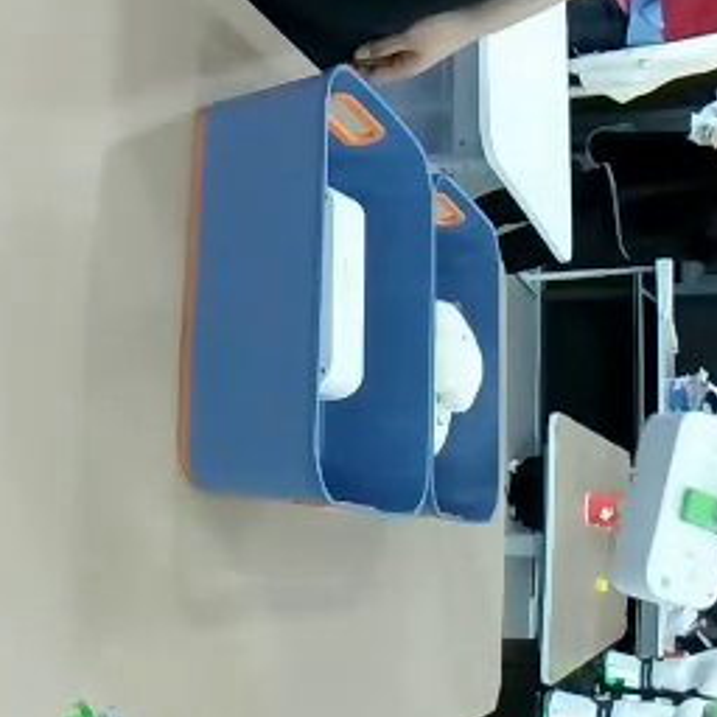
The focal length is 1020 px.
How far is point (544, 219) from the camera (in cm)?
164.2
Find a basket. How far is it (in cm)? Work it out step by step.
Location: (259, 326)
Edges: (305, 500), (317, 80)
Size in pixels = √((317 - 305)² + (500 - 80)²) = 420 px
Physical size ≈ 25.2 cm
Depth = focal length × physical size / size in pixels = 1020 × 25.2 / 420 = 61.2 cm
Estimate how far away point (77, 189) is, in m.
0.51
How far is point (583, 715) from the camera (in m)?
2.35
